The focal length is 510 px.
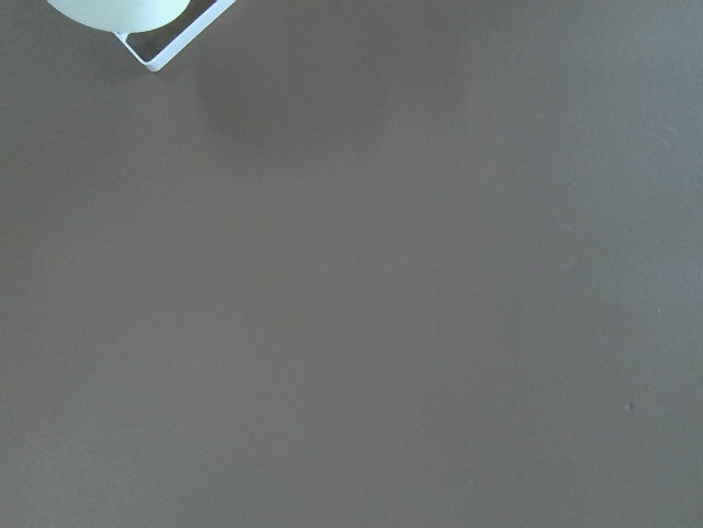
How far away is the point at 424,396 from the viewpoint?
0.354 m

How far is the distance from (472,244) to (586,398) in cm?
13.1

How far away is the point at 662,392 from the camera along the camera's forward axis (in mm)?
351

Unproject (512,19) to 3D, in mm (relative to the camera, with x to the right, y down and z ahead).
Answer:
(107, -165, 340)

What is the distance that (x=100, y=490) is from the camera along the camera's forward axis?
0.345 m

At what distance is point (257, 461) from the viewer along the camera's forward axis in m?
0.350

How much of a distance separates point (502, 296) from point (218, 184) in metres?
0.208

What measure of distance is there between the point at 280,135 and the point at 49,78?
0.505 feet

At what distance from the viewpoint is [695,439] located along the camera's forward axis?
0.351 meters

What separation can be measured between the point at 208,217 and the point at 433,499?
248 mm

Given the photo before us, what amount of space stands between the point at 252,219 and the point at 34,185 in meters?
0.144

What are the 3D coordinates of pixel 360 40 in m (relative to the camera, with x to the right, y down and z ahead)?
(0.006, -0.150, 0.339)

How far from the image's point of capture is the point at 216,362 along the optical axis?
0.346 meters

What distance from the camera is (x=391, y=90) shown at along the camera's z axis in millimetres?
344

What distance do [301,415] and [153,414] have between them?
10.0cm

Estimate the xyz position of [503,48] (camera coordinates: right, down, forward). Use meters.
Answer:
(0.102, -0.146, 0.343)

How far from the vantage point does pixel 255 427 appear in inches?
13.74

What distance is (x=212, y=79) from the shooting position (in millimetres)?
337
